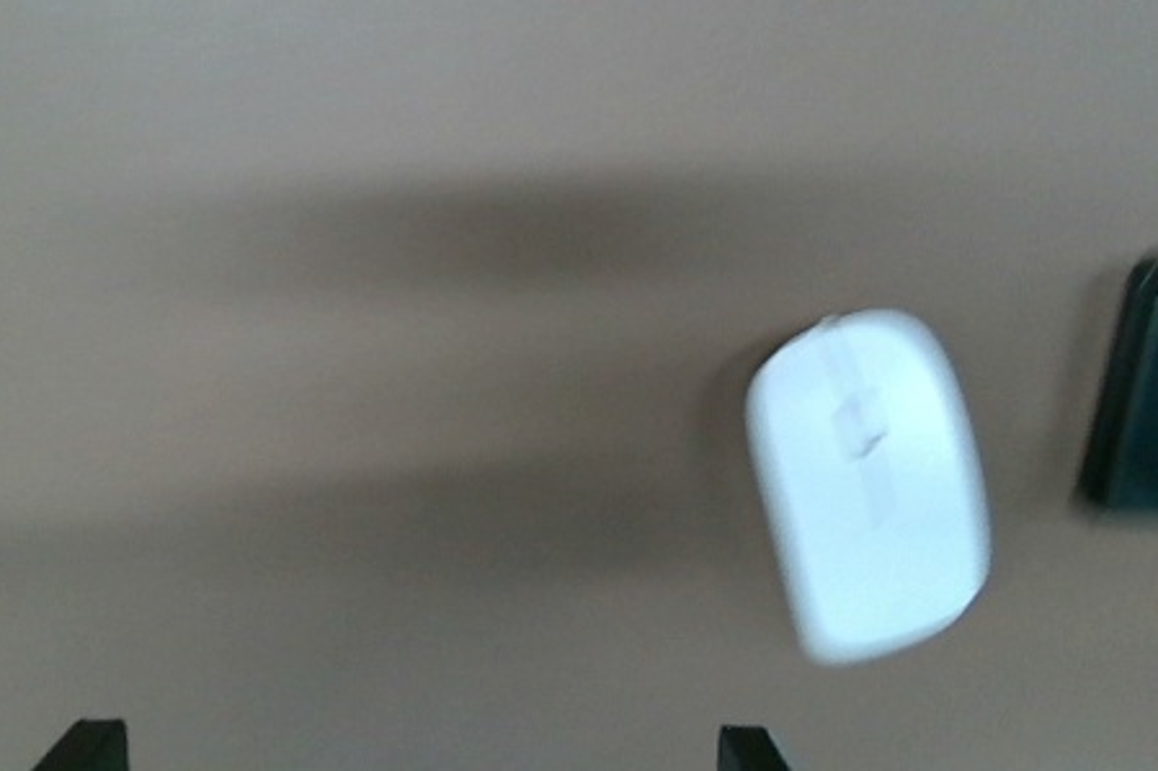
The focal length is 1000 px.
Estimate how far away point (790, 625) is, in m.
0.330
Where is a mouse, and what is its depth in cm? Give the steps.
Position in the image: (860, 429)
Endpoints: (767, 509), (977, 455)
Apparent size = √((977 - 767)² + (509 - 455)²) = 217 px
True size ≈ 6.9 cm
Depth = focal length · true size / apparent size = 1000 · 6.9 / 217 = 31.8 cm
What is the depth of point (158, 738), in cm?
32.6
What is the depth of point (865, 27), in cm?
27.1
